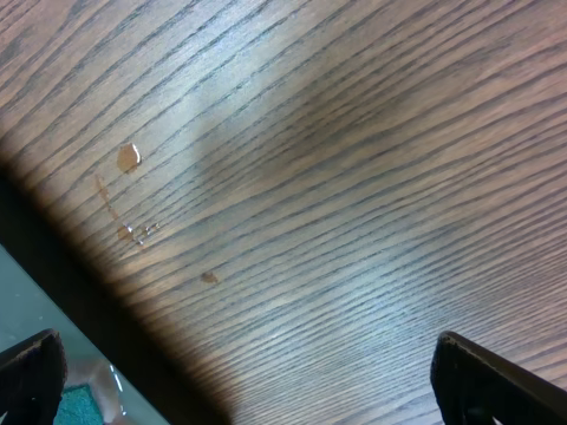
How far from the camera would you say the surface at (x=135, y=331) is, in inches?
8.8 in
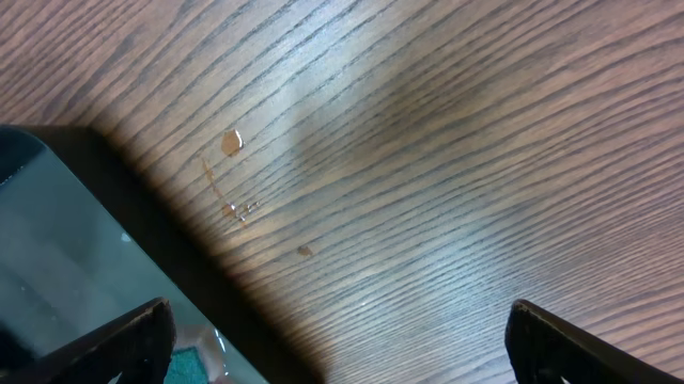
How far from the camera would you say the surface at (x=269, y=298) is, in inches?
9.1 in
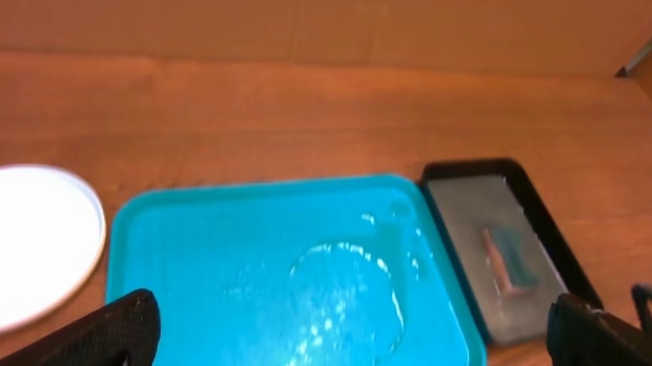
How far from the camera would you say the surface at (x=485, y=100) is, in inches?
30.5 in
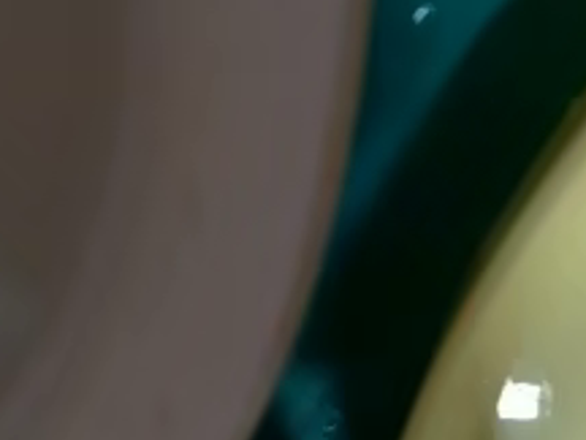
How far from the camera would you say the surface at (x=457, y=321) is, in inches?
3.4 in
